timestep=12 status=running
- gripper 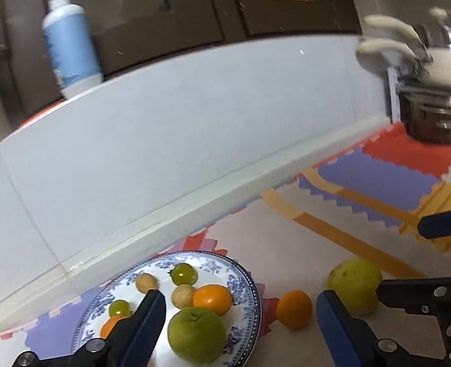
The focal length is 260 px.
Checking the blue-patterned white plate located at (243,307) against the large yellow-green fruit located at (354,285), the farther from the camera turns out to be the blue-patterned white plate.
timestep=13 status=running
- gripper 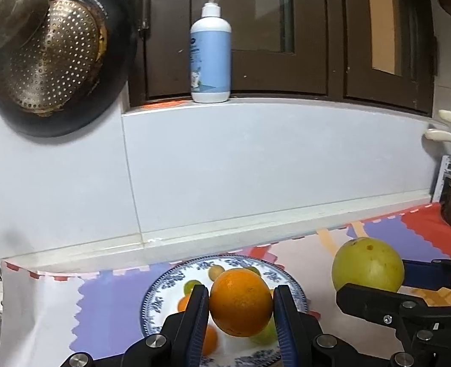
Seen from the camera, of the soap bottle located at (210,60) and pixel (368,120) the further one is pixel (368,120).
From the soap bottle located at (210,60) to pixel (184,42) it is 80 mm.
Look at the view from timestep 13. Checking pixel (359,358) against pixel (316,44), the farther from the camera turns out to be pixel (316,44).
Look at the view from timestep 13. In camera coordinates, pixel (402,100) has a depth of 520 mm.
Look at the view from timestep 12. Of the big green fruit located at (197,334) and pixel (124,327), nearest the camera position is pixel (124,327).
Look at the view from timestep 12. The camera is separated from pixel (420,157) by 399 mm.
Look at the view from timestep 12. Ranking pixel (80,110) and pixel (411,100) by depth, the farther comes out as pixel (411,100).
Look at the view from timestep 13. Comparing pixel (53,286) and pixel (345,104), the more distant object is pixel (345,104).
